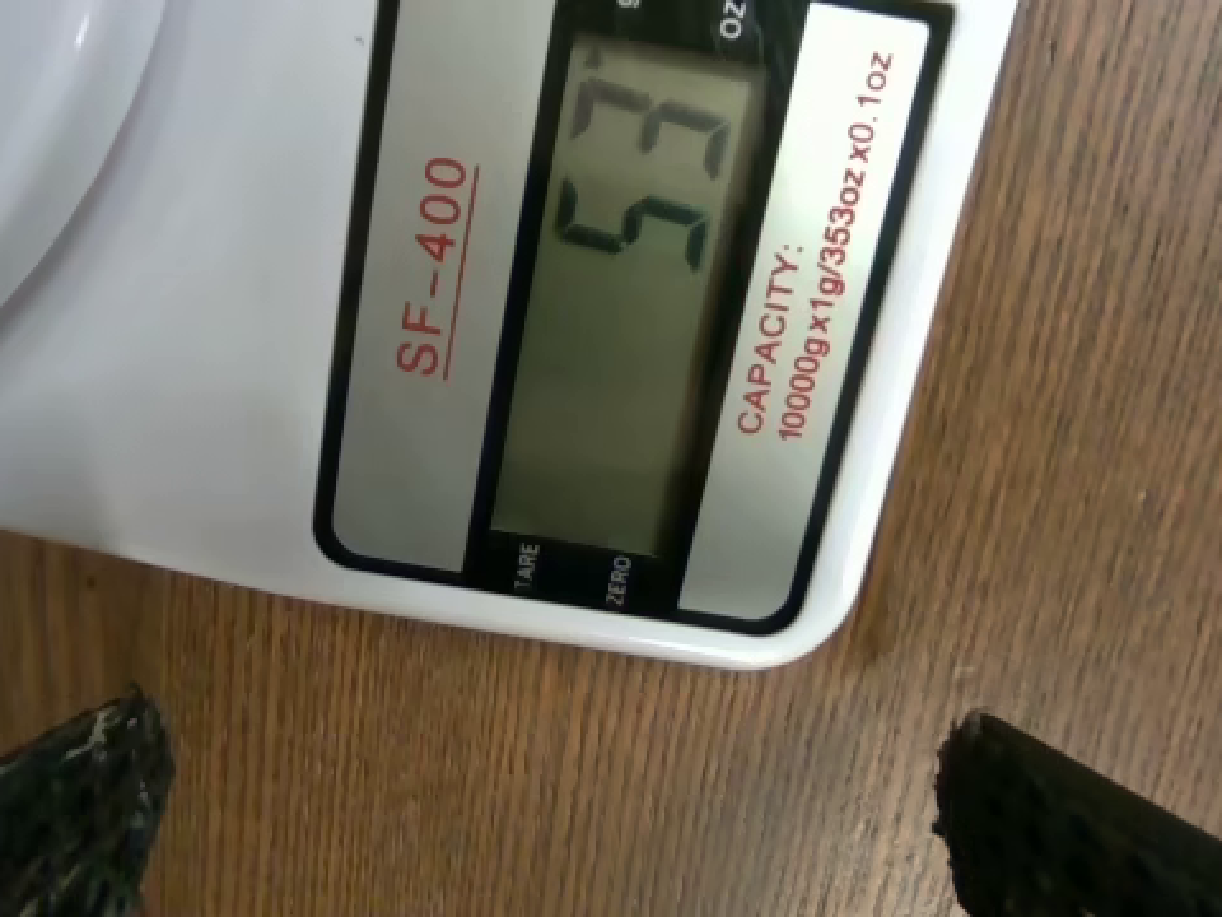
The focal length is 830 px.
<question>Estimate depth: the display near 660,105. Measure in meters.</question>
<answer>0.083 m</answer>
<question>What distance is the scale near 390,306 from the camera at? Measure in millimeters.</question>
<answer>87 mm</answer>
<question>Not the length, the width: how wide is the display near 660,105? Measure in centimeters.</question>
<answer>2.0 cm</answer>
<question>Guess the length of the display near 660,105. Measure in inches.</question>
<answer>2.0 in</answer>
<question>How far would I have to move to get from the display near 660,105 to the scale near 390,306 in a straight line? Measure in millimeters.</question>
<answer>34 mm</answer>
